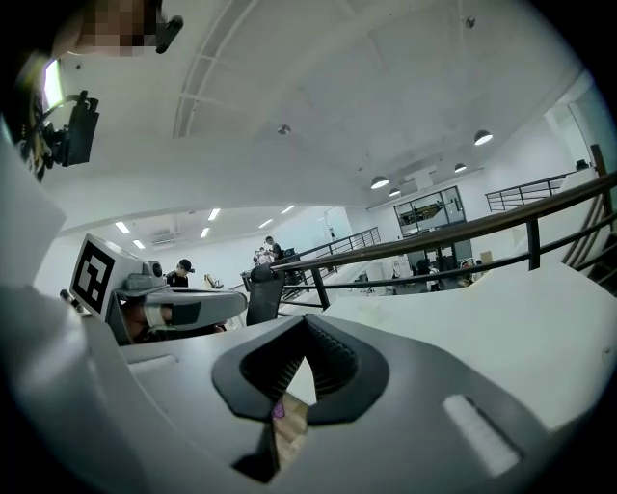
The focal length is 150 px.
### How far into the scene is the surface at column 370, row 144, counting from the camera, in m? Just the number.
3.32

### Estimate the real-world distance between the surface at column 269, row 179 and the surface at column 370, row 144. Give it in m. Just the number.
2.92

### Say the depth of the surface at column 204, row 203. Give it in m. Just the number.
1.90

